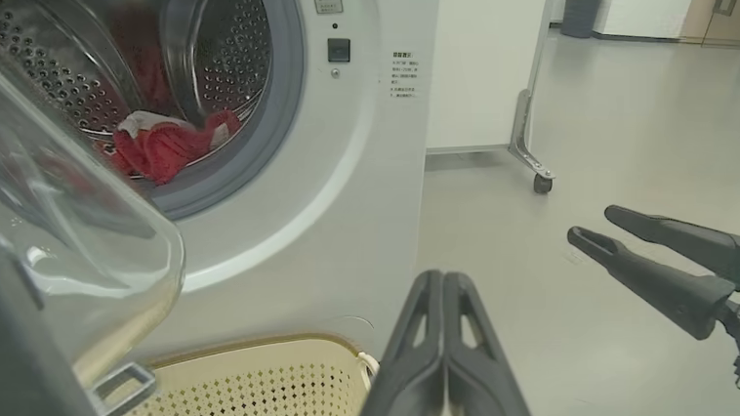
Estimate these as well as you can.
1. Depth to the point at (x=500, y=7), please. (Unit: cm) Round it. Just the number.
109
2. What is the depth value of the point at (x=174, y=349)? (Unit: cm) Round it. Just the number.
57
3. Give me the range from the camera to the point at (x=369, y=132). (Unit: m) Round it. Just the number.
0.49
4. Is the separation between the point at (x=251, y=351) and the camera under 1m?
yes
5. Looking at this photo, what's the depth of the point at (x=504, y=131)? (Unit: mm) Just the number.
1269
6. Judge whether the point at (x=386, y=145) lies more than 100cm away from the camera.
no
